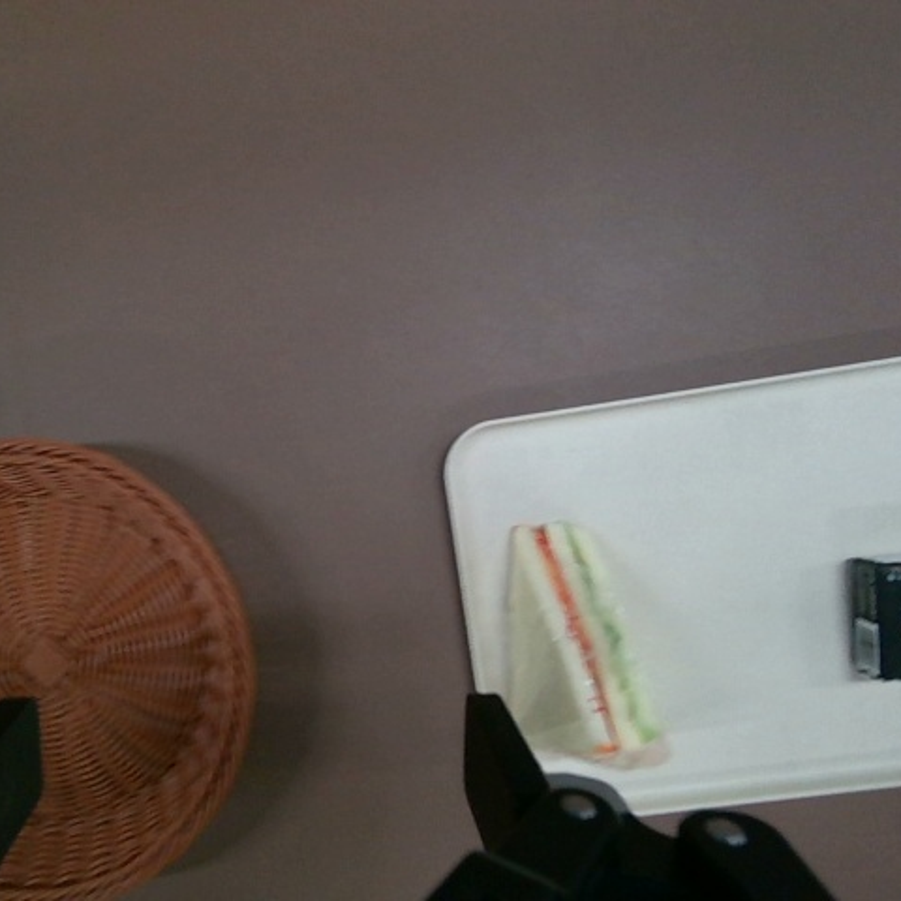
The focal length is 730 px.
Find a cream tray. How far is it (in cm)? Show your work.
Position in the image: (716, 470)
Opposite edges: (688, 390), (745, 801)
Span in the image = √((745 − 688)² + (801 − 390)²) = 415 px
Physical span ≈ 26.7 cm
Depth = focal length × physical span / span in the image = 730 × 26.7 / 415 = 47.0 cm
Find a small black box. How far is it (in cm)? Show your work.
Position in the image: (896, 616)
Opposite edges: (893, 562), (893, 680)
Span in the image = 680 − 562 = 118 px
Physical span ≈ 7.2 cm
Depth = focal length × physical span / span in the image = 730 × 7.2 / 118 = 44.5 cm
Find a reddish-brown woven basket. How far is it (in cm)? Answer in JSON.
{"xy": [23, 637], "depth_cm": 48.8}
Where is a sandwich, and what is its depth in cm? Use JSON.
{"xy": [584, 648], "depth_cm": 43.9}
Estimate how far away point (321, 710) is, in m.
0.486
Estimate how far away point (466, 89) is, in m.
0.476
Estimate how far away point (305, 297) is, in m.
0.485
